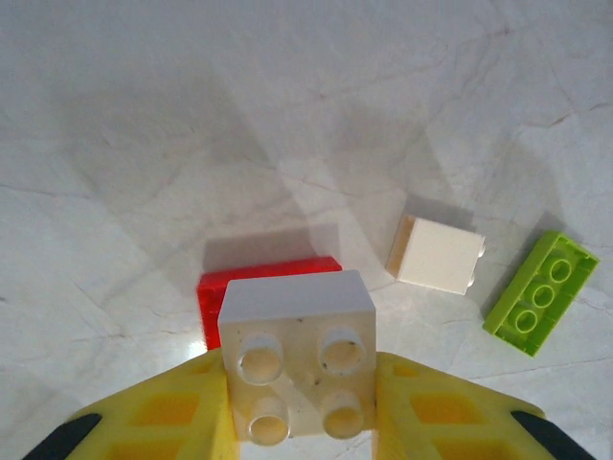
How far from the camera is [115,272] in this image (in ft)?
0.572

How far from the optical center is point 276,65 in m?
0.168

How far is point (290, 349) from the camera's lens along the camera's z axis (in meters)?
0.078

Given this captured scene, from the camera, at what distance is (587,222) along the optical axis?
0.683 feet

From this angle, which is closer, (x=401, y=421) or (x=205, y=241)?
(x=401, y=421)

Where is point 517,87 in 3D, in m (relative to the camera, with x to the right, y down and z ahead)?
(0.109, -0.072, 0.187)

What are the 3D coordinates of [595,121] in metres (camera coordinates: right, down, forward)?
(0.156, -0.058, 0.197)

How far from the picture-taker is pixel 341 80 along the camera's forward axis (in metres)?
0.173

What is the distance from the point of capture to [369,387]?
79mm

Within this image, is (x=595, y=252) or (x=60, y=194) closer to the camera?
(x=60, y=194)

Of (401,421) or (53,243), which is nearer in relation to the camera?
(401,421)

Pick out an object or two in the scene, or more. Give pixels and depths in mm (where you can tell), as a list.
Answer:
- green brick (541,292): 203 mm
- red brick (216,310)
- table (145,145): 166 mm
- cream brick (296,310): 79 mm

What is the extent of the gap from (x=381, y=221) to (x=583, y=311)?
14.0 cm

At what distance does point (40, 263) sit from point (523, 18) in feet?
0.836

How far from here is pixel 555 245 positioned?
0.196 metres

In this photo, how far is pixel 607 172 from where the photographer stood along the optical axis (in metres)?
0.204

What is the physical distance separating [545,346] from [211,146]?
0.721 ft

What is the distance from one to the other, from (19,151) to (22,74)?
3.2 centimetres
